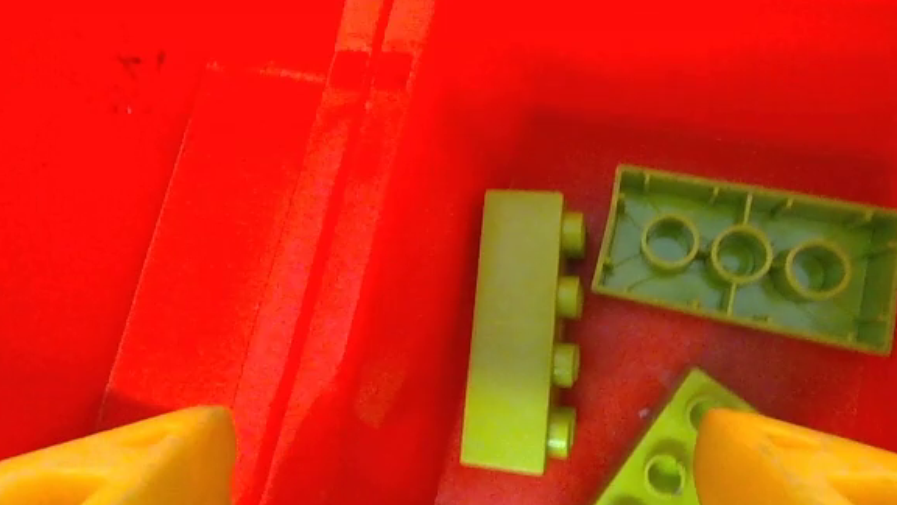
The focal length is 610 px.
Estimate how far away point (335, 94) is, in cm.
11.4
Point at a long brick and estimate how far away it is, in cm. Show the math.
Pixel: (517, 329)
Edges: (516, 469), (537, 192)
Apparent size = √((537 - 516)² + (469 - 192)²) = 278 px
True size ≈ 6.2 cm
Distance = focal length · true size / apparent size = 610 · 6.2 / 278 = 13.6 cm
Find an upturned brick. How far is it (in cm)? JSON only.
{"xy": [756, 257], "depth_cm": 13.9}
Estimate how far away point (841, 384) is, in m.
0.146
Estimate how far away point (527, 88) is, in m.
0.153
